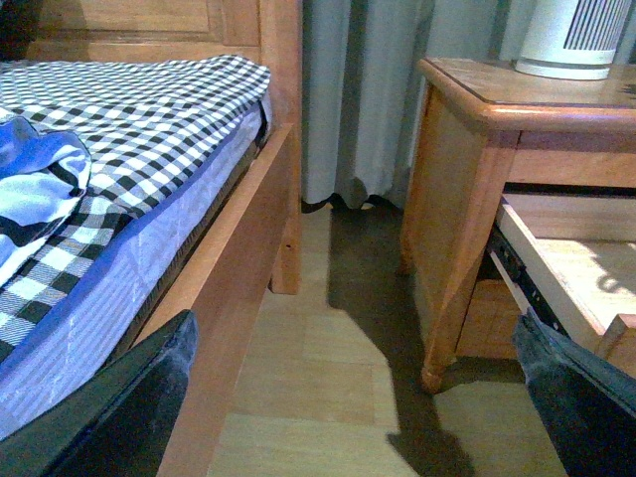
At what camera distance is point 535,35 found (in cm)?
58.1

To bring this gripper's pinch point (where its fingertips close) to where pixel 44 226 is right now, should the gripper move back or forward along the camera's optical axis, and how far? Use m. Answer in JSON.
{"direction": "forward", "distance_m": 0.088}

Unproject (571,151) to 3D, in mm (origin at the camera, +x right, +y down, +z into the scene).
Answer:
(283, -103, 438)

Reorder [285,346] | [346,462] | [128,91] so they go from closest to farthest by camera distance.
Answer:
[128,91] → [346,462] → [285,346]

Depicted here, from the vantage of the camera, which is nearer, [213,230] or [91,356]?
[91,356]

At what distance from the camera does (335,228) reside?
1175mm

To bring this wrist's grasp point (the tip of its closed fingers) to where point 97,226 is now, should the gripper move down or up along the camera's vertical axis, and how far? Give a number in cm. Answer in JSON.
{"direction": "up", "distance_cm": 3.1}

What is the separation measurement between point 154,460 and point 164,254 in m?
0.207

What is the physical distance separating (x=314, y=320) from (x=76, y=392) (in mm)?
754

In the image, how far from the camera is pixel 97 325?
206mm

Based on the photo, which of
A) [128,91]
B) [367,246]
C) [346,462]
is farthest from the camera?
[367,246]

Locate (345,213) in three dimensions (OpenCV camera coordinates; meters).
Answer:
(0.087, -0.098, 1.258)

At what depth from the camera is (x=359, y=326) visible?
31.70 inches

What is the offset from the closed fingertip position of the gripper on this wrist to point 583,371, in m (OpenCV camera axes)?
(0.044, 0.004, -0.024)

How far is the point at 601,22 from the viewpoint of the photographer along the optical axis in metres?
0.522

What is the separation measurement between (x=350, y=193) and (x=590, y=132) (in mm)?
818

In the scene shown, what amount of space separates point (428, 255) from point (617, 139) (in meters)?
0.299

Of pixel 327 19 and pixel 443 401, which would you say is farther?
pixel 327 19

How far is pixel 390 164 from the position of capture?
46.07 inches

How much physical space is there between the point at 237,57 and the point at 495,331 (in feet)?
1.909

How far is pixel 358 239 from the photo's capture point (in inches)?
44.07

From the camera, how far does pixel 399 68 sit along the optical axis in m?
1.019

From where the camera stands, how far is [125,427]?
0.072 meters

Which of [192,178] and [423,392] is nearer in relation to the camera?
[192,178]

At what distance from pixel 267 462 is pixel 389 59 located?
0.925m

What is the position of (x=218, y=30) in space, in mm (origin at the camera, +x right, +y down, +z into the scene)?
(-169, -363, 669)

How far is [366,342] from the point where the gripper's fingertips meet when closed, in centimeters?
69.2
